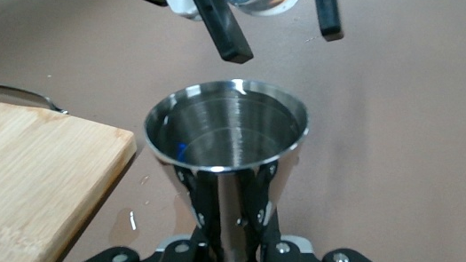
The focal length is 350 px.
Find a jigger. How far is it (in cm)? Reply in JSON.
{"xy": [226, 138], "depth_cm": 12.0}
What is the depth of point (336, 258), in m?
0.109
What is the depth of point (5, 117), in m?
0.250
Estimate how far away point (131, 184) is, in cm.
23.8
